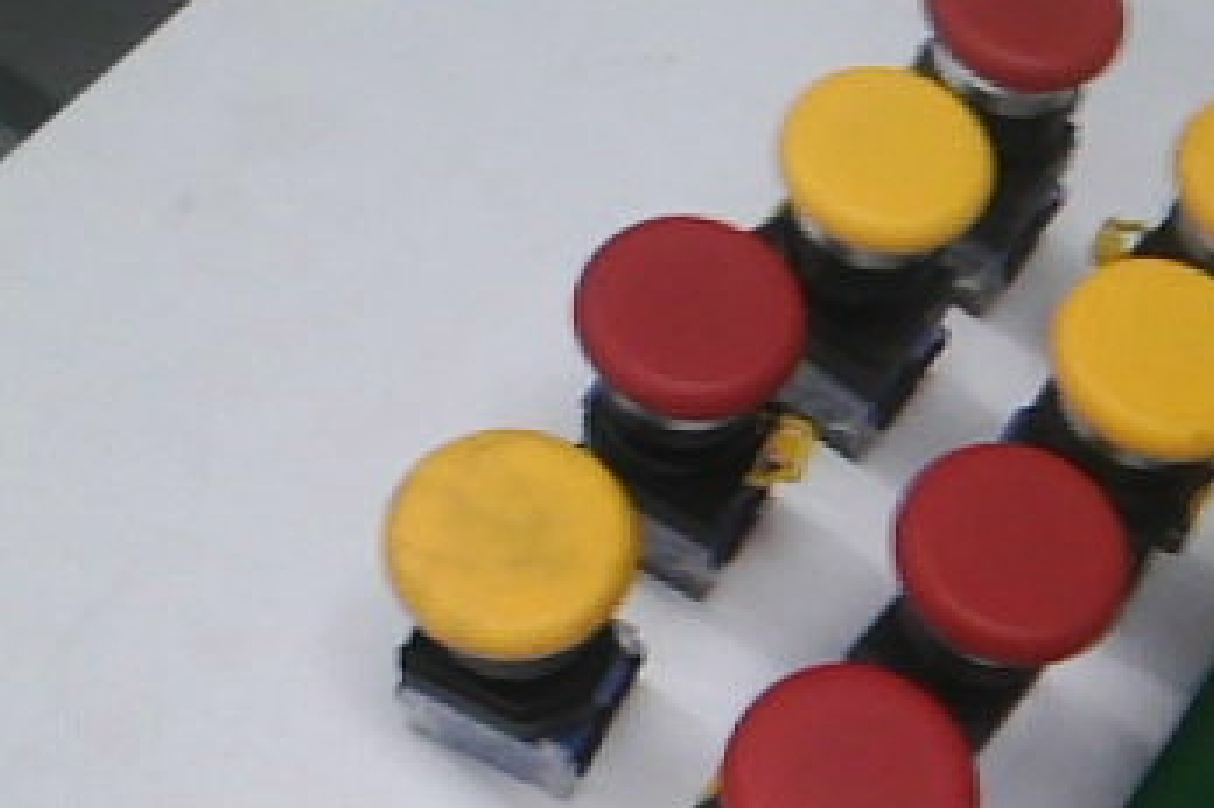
Input: Scanning the image like a line of English text, which would you come to first, the yellow button at (512,533) or the red button at (848,778)?
Output: The yellow button
Input: Looking at a see-through print of this image from behind, is the yellow button at (512,533) to the left or right of the red button at (848,778)?
Output: Right
